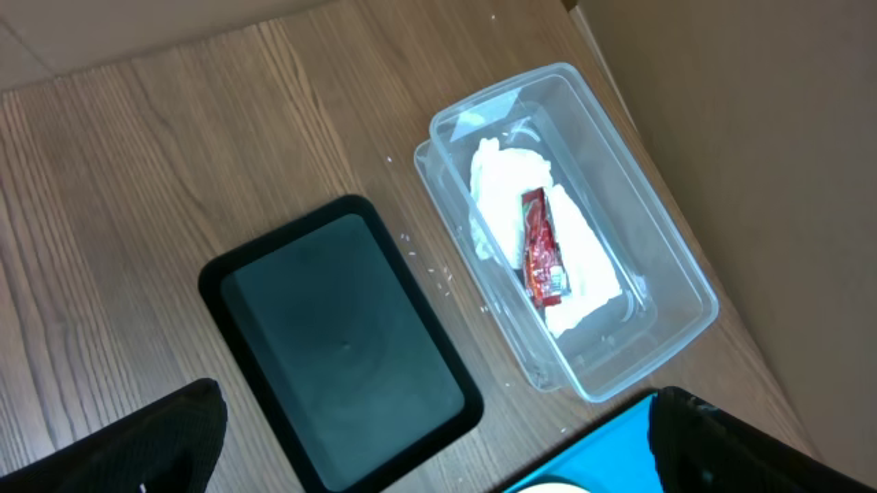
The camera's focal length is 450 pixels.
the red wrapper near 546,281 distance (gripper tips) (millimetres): 420
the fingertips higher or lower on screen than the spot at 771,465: higher
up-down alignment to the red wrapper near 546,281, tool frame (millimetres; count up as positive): -180
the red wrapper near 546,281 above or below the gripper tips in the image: above
